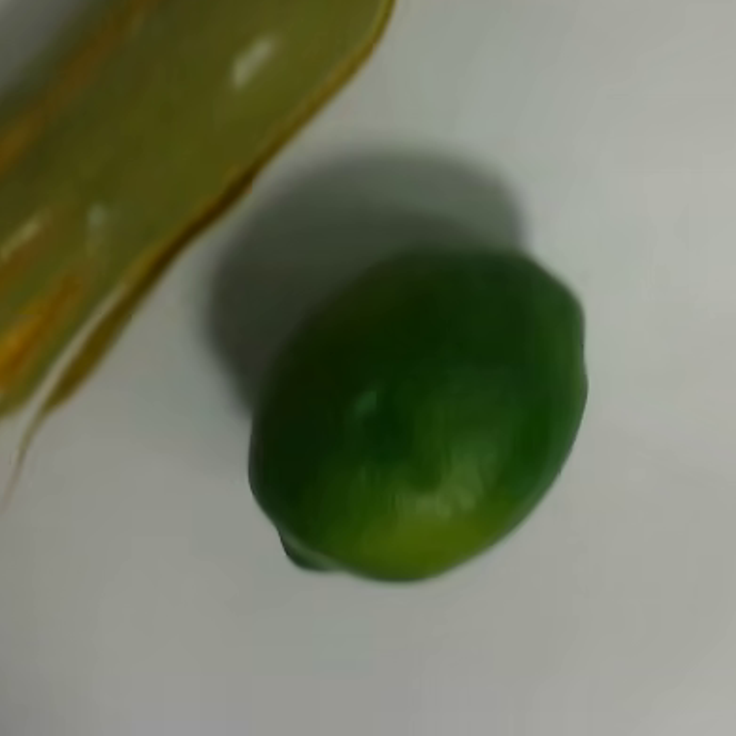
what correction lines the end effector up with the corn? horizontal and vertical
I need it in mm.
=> Left: 50 mm, up: 5 mm
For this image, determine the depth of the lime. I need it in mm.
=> 224 mm
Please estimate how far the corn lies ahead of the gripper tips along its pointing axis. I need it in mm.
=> 113 mm
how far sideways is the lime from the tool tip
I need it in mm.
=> Right: 9 mm
